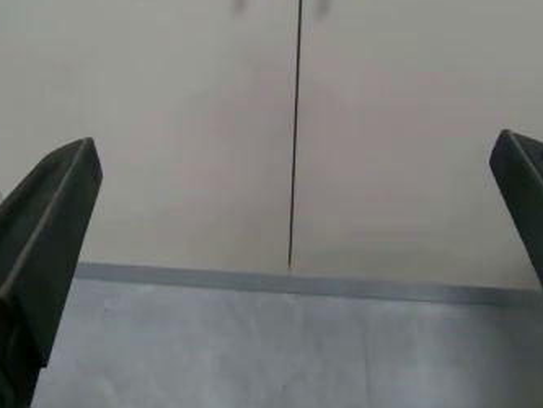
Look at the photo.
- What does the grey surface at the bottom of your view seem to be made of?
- Possibly concrete or smooth stone
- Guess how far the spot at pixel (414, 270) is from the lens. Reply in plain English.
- 74.0 cm from the camera.
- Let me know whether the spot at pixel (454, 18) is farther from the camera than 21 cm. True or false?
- true
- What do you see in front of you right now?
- I see a pair of plain, light-coloured cabinet doors above a grey surface, with the dark fingers of my gripper at either side.
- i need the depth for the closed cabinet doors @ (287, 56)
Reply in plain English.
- Approximately 53.1 cm.
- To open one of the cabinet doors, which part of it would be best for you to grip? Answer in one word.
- Handle
